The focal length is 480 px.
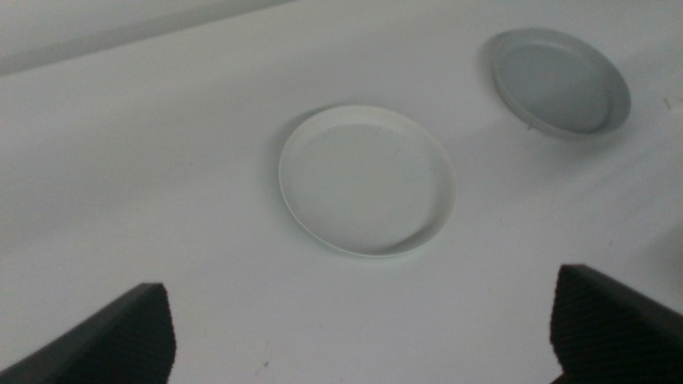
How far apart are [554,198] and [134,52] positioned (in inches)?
20.08

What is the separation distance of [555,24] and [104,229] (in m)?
0.647

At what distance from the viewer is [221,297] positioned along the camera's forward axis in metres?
0.438

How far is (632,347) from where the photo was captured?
0.291 ft

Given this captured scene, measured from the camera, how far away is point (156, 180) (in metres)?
0.486

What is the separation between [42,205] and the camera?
17.88 inches

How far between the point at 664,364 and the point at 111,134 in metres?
0.525

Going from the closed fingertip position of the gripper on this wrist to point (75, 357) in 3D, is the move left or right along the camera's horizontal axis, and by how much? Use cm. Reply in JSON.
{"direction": "left", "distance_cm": 5.0}

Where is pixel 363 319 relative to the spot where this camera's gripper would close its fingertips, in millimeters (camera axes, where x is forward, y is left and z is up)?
(329, -12, -87)

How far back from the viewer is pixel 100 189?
1.547 feet

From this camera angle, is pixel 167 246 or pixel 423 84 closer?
pixel 167 246

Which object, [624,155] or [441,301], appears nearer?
[441,301]

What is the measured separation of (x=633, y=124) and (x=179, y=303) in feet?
1.923

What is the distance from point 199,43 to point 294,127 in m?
0.164

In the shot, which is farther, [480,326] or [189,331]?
[480,326]

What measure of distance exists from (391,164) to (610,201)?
0.260m

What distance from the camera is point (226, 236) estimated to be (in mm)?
468

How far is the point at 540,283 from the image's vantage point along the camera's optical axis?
49.5 centimetres

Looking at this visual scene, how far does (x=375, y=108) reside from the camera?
55.8 cm

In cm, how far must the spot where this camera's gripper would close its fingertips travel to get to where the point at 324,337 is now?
33.2

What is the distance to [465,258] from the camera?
19.51 inches

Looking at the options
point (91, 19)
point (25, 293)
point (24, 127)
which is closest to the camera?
point (25, 293)

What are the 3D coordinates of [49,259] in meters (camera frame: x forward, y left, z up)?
(0.430, 0.264, -0.058)

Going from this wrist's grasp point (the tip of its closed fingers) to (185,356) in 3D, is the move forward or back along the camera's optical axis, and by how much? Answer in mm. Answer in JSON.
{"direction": "forward", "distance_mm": 289}

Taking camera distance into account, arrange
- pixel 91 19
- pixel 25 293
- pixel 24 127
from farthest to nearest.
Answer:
pixel 91 19 > pixel 24 127 > pixel 25 293

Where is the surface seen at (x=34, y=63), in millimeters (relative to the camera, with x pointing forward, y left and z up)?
(575, 371, 156)

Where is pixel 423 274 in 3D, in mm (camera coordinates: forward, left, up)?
(479, -76, -80)
